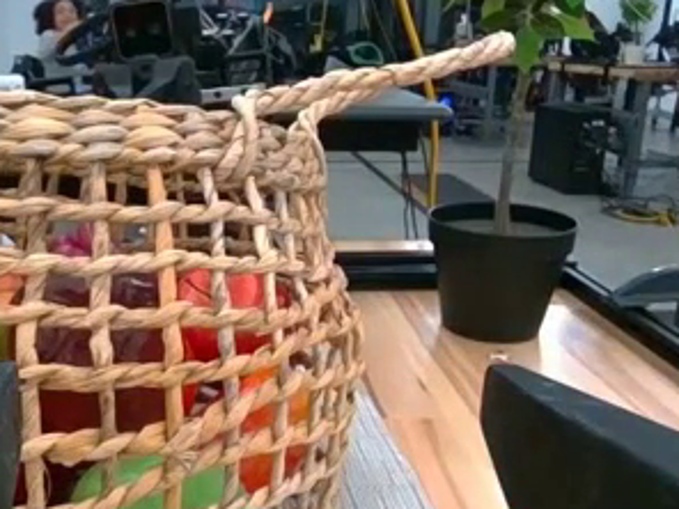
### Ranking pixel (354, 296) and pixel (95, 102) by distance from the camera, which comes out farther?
pixel (354, 296)

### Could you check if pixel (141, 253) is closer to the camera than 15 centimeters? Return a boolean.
False

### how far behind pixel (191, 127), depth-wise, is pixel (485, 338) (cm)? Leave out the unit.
37.1

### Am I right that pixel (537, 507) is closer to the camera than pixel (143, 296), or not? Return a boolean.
True

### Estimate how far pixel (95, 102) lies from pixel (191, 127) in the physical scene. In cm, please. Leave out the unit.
3.9

